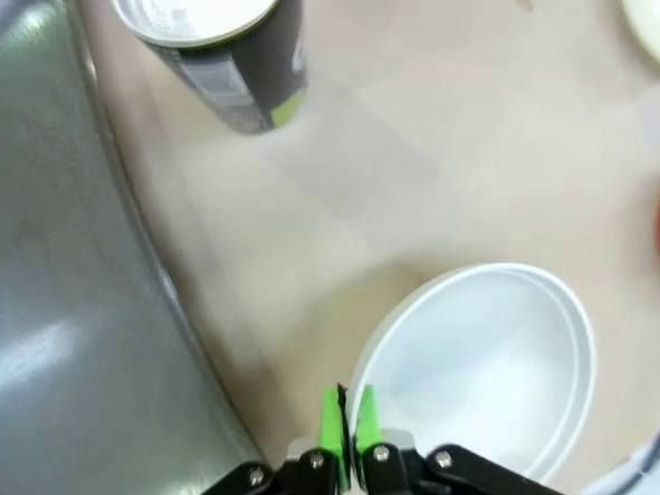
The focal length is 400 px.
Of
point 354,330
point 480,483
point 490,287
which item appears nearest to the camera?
point 480,483

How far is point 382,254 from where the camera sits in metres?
0.206

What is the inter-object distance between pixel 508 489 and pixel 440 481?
0.063 feet

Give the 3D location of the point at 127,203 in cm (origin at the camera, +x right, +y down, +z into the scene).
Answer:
(-9.6, -2.1, 17.6)

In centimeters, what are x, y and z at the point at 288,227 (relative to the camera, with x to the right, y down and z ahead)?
(-2.0, -1.0, 19.5)

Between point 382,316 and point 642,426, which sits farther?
point 642,426

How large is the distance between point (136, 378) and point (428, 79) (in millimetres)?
218

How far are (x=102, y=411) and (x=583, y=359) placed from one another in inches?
10.00

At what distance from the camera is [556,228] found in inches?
8.92

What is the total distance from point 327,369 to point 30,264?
164mm

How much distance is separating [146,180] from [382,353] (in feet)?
0.441

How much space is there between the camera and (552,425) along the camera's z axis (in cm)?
18.0

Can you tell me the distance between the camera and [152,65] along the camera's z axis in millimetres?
173

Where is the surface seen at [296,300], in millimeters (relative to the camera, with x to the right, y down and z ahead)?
(-17, 26, 200)

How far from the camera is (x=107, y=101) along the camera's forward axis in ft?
0.559

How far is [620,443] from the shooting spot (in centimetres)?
26.1

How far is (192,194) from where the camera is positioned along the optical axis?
7.26 inches

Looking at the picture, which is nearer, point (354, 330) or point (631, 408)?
point (354, 330)

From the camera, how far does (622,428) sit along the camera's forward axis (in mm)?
261

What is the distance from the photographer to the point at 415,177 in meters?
0.205

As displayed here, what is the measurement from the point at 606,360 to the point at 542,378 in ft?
0.399

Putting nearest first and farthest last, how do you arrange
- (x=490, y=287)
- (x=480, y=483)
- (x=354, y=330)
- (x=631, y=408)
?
1. (x=480, y=483)
2. (x=490, y=287)
3. (x=354, y=330)
4. (x=631, y=408)
